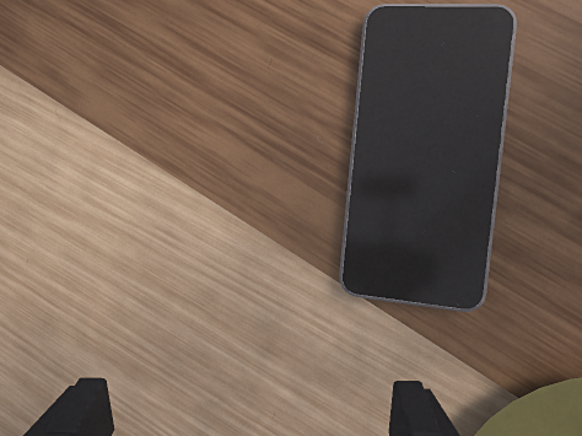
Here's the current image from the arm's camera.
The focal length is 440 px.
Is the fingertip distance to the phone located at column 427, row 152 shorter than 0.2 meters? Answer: yes
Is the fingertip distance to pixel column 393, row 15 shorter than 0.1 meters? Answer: no
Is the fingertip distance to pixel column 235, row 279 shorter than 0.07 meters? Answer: no
